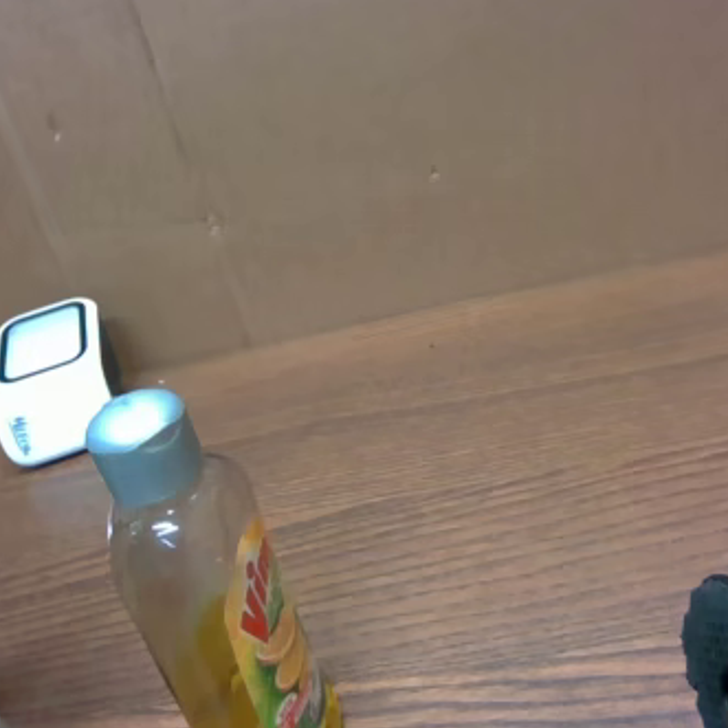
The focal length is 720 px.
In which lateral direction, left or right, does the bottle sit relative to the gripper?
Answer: Left.
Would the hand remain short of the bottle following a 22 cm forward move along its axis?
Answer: Nope.
